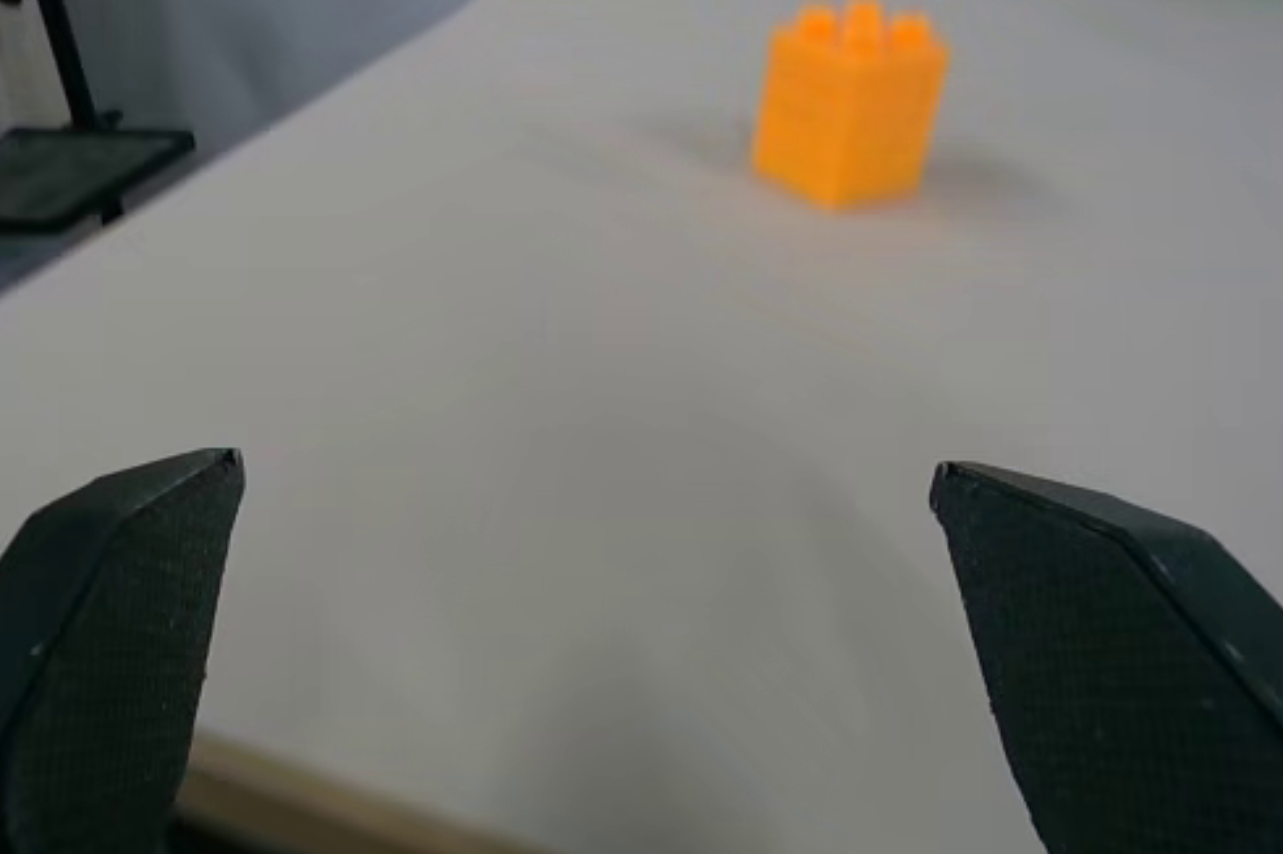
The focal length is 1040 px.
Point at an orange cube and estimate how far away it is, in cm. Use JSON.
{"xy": [854, 82], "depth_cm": 24.9}
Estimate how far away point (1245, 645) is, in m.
0.07
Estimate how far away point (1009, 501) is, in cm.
8.9
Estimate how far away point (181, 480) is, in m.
0.09
